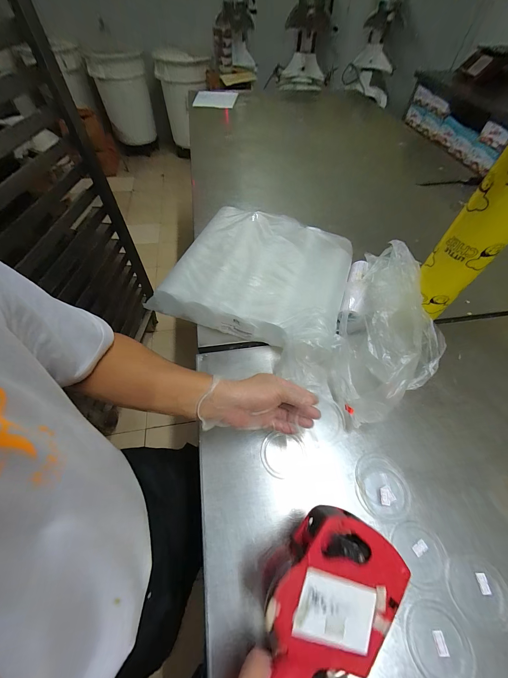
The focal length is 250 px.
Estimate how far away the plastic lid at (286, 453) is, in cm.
41.4
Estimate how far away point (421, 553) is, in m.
0.346
